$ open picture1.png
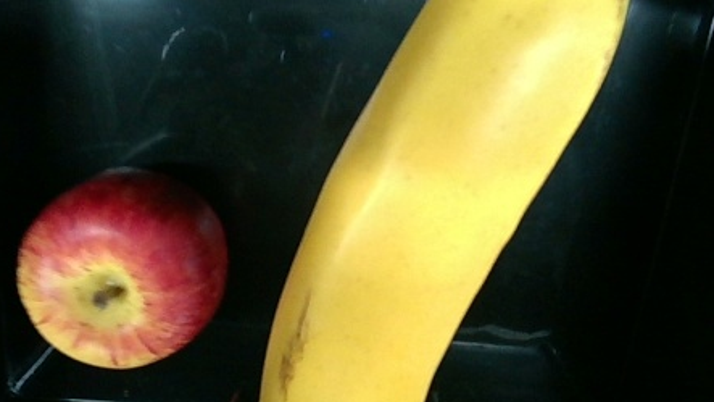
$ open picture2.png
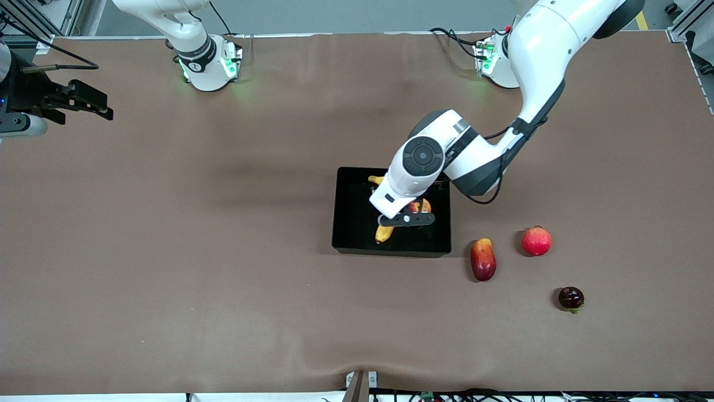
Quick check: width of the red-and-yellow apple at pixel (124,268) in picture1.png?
7 cm
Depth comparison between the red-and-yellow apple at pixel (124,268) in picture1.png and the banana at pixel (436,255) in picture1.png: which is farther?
the red-and-yellow apple
